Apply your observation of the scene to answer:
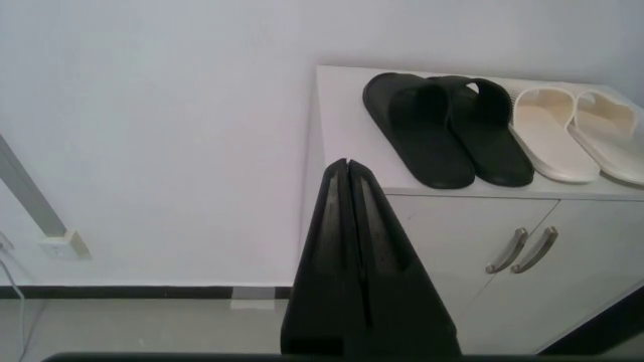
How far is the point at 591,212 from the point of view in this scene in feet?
1.34

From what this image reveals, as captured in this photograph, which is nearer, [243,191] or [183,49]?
[183,49]

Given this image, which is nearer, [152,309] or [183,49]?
[183,49]

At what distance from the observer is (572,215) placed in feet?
1.35

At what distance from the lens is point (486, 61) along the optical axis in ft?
1.98

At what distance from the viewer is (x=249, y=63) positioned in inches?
22.45

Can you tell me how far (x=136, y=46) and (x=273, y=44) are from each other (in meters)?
0.23

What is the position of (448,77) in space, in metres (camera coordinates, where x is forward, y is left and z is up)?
(0.458, -0.181, 0.150)

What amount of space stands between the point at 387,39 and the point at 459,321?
1.732ft

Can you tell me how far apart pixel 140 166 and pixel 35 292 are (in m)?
0.65

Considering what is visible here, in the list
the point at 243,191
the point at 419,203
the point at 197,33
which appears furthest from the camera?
the point at 243,191

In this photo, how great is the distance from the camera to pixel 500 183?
1.205 ft

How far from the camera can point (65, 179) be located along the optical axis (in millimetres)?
701

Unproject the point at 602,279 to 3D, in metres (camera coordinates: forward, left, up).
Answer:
(0.528, -0.464, -0.156)

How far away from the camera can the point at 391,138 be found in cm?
39.3

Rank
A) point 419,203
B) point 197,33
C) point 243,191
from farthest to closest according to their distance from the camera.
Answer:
point 243,191 > point 197,33 > point 419,203

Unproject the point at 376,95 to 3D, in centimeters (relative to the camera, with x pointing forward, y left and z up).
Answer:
(43.4, -7.6, 11.9)

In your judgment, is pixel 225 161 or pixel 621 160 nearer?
pixel 621 160

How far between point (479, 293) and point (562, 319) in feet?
0.81

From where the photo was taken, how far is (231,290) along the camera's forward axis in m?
1.03

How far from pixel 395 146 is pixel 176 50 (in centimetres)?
40.8

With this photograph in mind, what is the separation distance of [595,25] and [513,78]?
0.15 m

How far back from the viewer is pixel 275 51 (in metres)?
0.56
